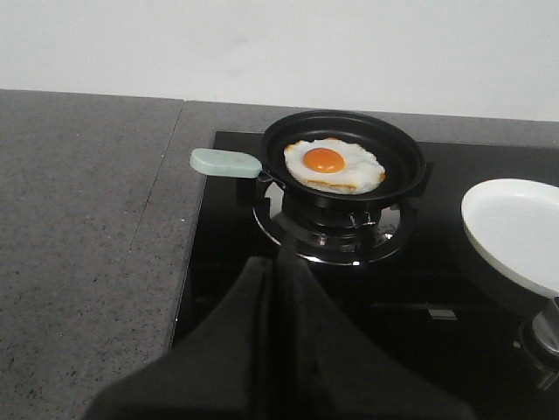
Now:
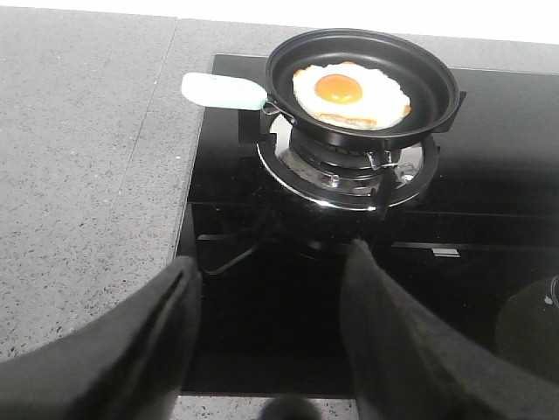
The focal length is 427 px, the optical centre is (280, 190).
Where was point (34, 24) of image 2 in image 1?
[55, 105]
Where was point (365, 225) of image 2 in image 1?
[351, 278]
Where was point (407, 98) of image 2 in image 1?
[382, 167]
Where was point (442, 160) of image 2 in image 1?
[419, 221]
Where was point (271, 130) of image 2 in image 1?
[265, 195]
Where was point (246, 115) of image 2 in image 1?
[243, 183]
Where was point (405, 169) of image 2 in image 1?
[387, 229]
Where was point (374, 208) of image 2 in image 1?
[358, 263]
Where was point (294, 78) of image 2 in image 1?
[285, 151]
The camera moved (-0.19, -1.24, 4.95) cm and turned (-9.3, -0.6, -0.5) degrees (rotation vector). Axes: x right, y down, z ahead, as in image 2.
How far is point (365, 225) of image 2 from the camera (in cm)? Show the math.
Match in image 1: (351, 278)
Lens distortion: small
Corrected for the turn = (351, 278) rotated by (9.3, 0.6, 0.5) degrees = (354, 208)
Shift in y = 208 - 225 = -17 px
Pixels from centre = 208 - 190 = 18 px
Depth = (focal length · move down - pixels from centre · move ahead) / shift = (427 · (-1.24) - 18 · 4.95) / (-17) = (-529.48 - 89.1) / (-17) = -618.58 / (-17) = 36.4 cm
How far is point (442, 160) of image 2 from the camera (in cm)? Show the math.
Match in image 1: (419, 221)
Lens distortion: small
Corrected for the turn = (419, 221) rotated by (9.3, 0.6, 0.5) degrees = (424, 153)
Shift in x = 424 - 442 = -18 px
Pixels from centre = 424 - 280 = 144 px
Depth = (focal length · move right - pixels from centre · move ahead) / shift = (427 · (-0.19) - 144 · 4.95) / (-18) = (-81.13 - 712.8) / (-18) = -793.93 / (-18) = 44.1 cm
